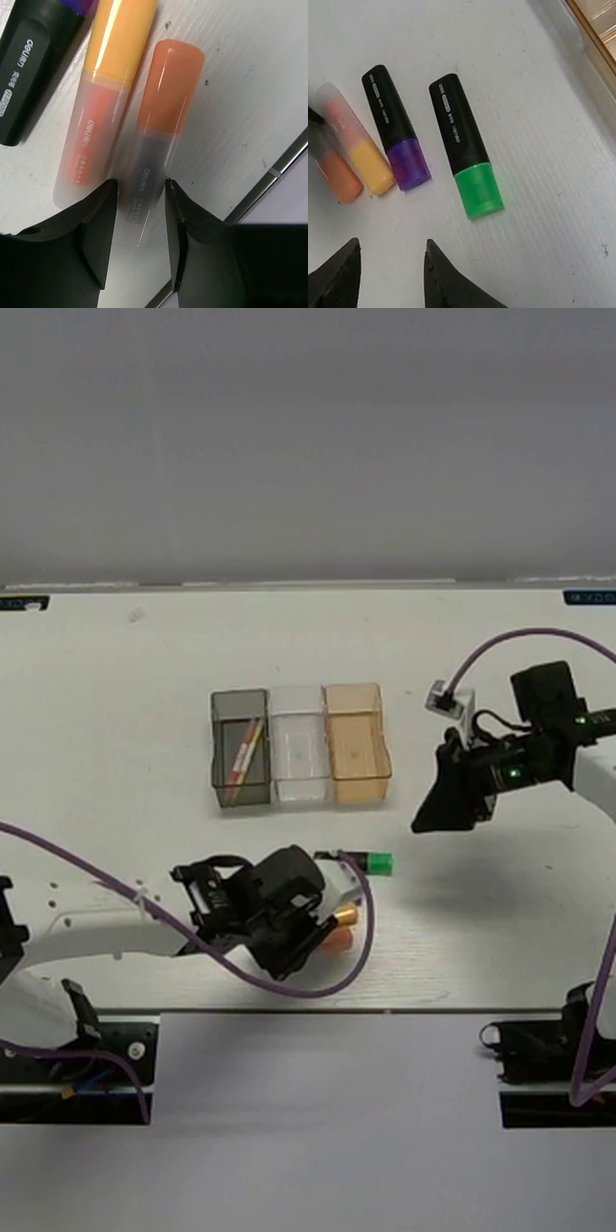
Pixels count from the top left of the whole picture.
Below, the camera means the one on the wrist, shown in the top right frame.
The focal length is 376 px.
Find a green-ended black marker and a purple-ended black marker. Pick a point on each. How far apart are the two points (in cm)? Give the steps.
Green-ended black marker: at (467, 154), depth ≈ 25.4 cm
Purple-ended black marker: at (399, 129), depth ≈ 28.4 cm
Gap in the image plane ≈ 5.2 cm
Depth gap = 28.4 - 25.4 = 3.0 cm
Distance = sqrt(gap in the image plane^2 + depth gap^2) = sqrt(5.2^2 + 3.0^2) = 6.0 cm
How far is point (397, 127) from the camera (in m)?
0.285
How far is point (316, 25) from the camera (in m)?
0.354
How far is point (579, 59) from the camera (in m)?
0.235
